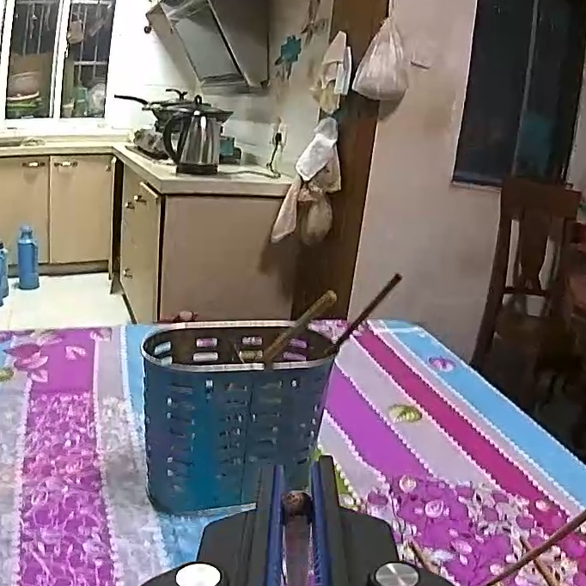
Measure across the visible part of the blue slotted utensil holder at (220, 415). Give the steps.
Actual span ≈ 14.3 cm
Edge pixels: (145, 419), (322, 414)
Apparent span = √((322 - 145)² + (419 - 414)²) = 177 px
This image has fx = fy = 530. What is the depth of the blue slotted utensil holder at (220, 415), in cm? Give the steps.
Distance from the camera = focal length × actual span / apparent span = 530 × 14.3 / 177 = 42.8 cm
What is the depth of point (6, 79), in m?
2.820
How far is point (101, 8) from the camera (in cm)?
292.1
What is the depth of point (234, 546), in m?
0.092
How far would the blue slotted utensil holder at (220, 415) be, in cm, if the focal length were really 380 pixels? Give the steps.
Distance from the camera = focal length × actual span / apparent span = 380 × 14.3 / 177 = 30.7 cm
